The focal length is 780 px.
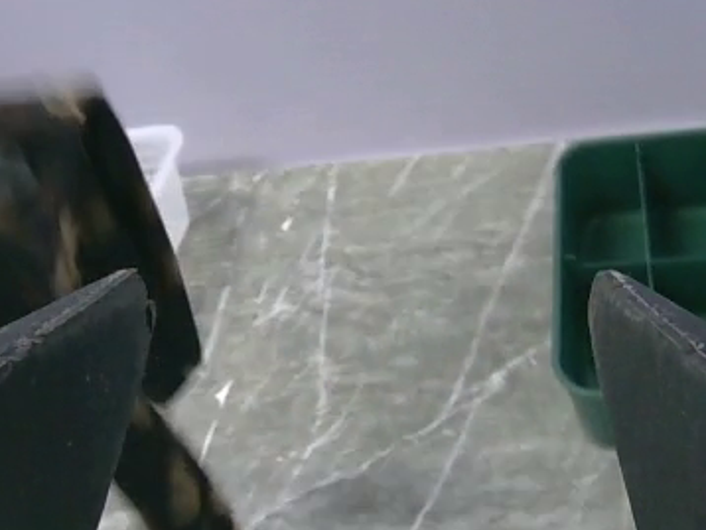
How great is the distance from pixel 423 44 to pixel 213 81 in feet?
0.75

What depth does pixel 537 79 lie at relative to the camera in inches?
27.55

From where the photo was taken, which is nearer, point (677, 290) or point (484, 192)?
point (677, 290)

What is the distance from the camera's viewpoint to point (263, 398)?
0.66 meters

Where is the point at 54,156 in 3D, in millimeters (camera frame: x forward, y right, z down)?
(359, -137, -50)

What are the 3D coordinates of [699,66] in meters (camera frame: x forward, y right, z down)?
(0.648, 0.303, -0.174)

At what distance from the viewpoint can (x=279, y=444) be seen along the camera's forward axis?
62.0 centimetres

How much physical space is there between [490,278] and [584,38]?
22.6 cm

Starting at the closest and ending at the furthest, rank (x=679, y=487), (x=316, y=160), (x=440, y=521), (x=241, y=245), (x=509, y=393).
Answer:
(x=679, y=487) < (x=440, y=521) < (x=509, y=393) < (x=241, y=245) < (x=316, y=160)

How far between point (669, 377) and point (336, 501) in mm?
492

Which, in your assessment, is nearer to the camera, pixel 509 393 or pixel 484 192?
pixel 509 393

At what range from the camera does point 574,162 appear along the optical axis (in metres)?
0.61

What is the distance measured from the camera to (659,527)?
0.376ft

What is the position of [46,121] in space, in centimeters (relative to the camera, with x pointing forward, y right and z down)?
(35.5, -14.0, -6.6)

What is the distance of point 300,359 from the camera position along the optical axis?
66.9cm

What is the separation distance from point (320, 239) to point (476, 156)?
175 millimetres

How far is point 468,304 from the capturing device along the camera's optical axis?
64.9 centimetres

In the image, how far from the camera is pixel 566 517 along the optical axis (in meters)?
0.51

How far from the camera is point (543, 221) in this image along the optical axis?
2.231 feet

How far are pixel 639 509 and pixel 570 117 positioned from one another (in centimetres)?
65.0

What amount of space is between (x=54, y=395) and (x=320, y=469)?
49.8 cm

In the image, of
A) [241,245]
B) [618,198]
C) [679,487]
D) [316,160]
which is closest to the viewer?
[679,487]

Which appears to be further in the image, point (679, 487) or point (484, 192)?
point (484, 192)
